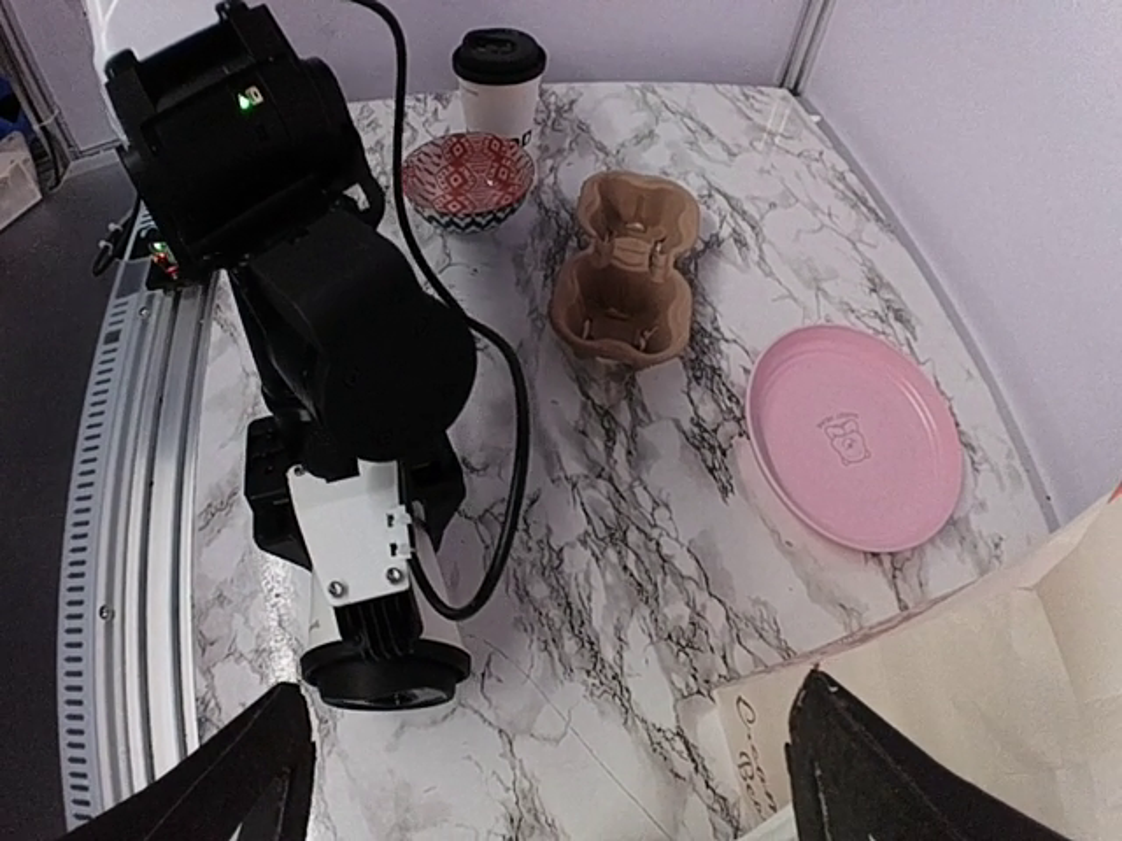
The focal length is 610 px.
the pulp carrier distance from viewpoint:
47 centimetres.
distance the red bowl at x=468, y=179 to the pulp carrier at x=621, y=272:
19 centimetres.
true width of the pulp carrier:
9 centimetres.
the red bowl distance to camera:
54 centimetres.
